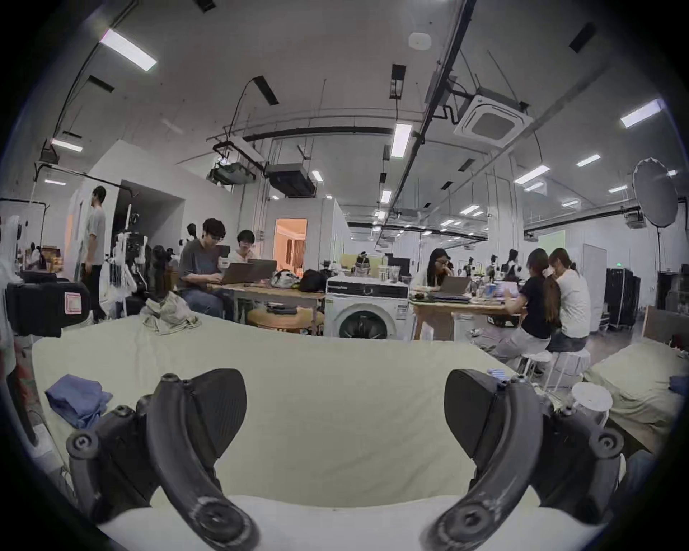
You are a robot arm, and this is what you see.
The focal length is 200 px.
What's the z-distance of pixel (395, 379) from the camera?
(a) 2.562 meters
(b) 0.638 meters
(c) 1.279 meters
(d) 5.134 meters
(b) 0.638 meters
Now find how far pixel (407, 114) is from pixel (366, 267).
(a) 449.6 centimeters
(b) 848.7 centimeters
(a) 449.6 centimeters
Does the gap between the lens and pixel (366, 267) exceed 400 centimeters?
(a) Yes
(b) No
(a) Yes
